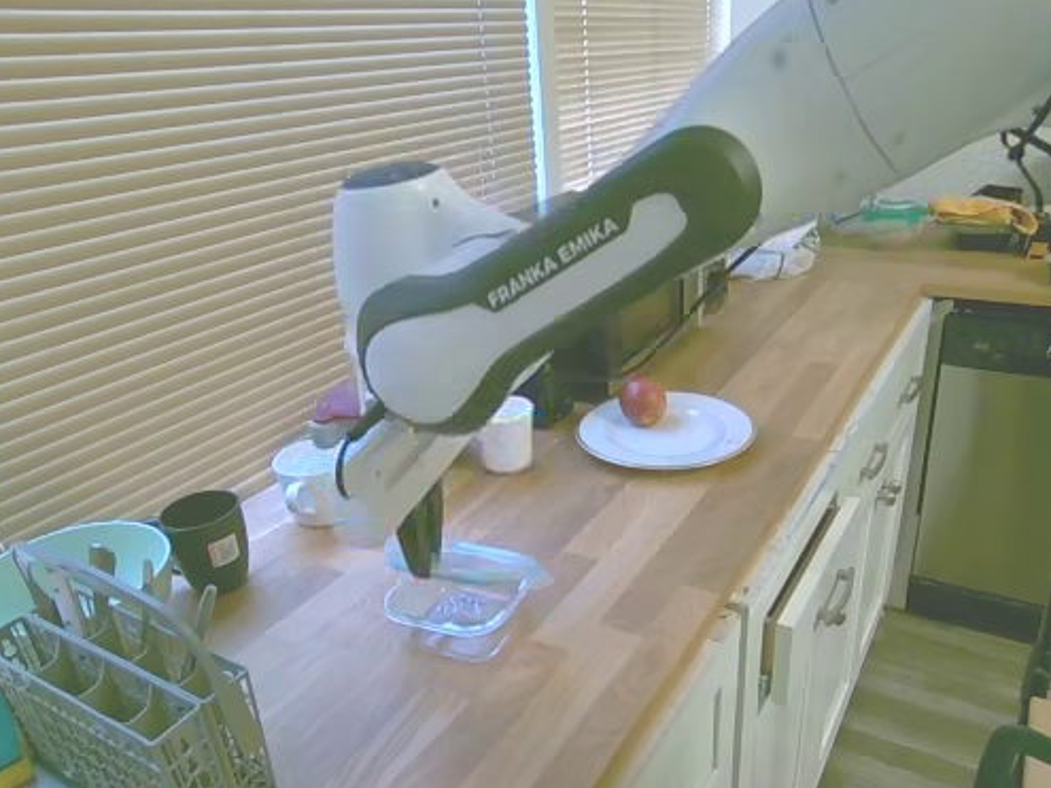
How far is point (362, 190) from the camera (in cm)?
54.3
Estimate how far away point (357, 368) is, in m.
0.616
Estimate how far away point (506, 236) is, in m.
0.544
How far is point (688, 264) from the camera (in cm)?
41.6
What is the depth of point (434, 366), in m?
0.471
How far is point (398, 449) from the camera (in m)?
0.620
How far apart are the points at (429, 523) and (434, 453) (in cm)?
7.2
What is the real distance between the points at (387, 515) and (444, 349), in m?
0.201
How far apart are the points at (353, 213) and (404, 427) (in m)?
0.160
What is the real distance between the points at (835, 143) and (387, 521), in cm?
40.0
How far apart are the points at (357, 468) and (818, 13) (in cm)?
39.7
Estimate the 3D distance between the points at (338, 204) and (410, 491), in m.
0.220
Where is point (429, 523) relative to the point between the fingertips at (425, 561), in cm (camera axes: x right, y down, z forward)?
0.9, -3.8, -3.6
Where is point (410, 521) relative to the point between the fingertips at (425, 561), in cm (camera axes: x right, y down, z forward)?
-0.5, -4.0, -4.7
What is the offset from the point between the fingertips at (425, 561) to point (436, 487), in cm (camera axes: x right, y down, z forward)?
1.5, -6.9, -3.9
